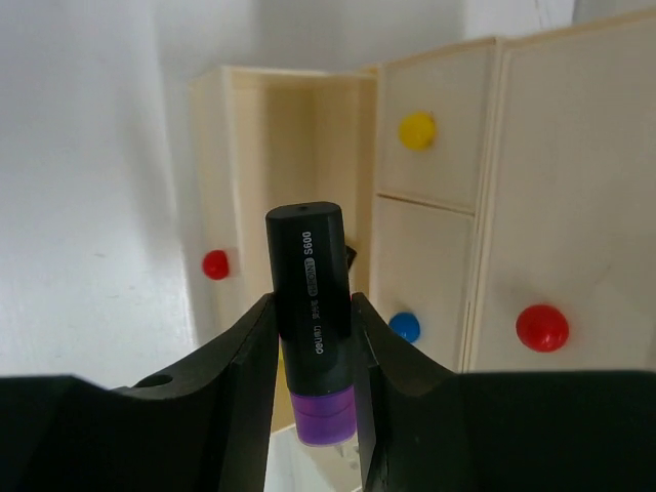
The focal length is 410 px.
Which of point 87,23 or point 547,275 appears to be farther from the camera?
point 87,23

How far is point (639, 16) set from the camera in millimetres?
125

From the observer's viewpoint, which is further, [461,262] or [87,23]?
[87,23]

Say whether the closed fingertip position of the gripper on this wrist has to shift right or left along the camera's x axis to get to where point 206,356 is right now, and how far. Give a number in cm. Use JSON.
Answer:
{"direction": "left", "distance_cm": 2.2}

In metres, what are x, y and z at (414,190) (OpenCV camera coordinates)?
(0.046, -0.032, 0.222)

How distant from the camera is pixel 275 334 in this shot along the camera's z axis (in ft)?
0.400

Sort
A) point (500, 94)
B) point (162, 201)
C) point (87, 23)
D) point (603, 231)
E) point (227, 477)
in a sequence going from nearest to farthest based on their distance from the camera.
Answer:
point (227, 477) → point (603, 231) → point (500, 94) → point (87, 23) → point (162, 201)

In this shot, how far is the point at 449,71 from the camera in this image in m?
0.191

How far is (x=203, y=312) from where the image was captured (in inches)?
11.67

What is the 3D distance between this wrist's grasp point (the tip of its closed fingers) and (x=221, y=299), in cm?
14.5

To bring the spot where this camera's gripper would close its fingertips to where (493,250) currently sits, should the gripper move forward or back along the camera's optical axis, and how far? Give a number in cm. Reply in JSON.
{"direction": "forward", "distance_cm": 3.4}

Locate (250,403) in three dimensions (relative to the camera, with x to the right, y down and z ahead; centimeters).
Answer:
(-1.7, 3.3, 8.6)

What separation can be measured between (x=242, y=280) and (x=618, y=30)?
0.194 meters

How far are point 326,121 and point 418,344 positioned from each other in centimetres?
18.0

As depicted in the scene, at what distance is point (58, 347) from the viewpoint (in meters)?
0.251

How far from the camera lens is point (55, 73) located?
0.717ft

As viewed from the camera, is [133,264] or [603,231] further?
[133,264]

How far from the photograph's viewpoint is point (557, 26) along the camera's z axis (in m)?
0.430

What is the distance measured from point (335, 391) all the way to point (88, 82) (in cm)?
21.8

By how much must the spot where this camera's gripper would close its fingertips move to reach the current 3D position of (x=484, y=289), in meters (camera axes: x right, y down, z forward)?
(0.078, 0.000, 0.041)

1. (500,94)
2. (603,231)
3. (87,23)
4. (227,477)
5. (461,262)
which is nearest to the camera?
(227,477)

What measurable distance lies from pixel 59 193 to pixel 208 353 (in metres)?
0.199

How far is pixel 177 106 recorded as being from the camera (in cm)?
25.5

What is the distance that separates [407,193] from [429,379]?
16.6 cm

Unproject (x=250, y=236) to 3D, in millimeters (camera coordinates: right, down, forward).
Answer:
(-59, -9, 302)

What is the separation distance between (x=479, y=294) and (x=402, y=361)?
0.398ft

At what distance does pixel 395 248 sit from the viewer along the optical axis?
0.796ft
